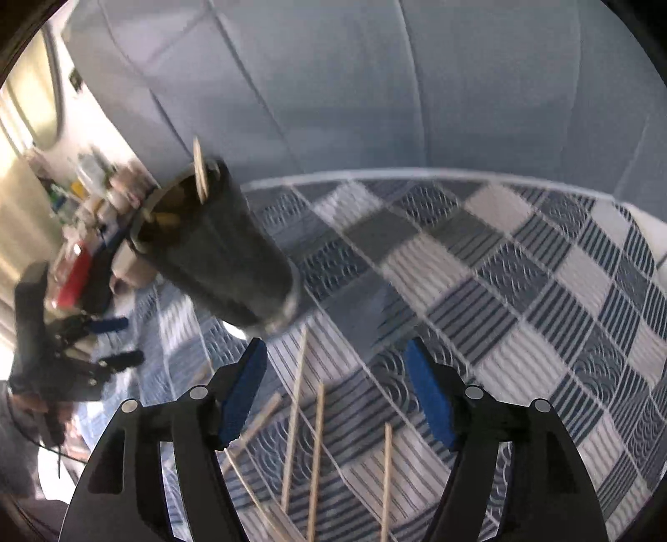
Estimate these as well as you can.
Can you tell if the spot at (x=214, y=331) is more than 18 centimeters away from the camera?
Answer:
Yes
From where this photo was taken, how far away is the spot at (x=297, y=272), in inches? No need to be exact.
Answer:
The camera is 12 inches from the spot at (x=297, y=272).
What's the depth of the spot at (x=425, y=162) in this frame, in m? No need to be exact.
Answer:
That's 0.32 meters.
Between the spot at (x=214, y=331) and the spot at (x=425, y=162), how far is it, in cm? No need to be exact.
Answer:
Somewhere around 37 centimeters.
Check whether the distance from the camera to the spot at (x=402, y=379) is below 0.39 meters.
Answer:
Yes
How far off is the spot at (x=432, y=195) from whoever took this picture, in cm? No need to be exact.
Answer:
32 centimeters, roughly.
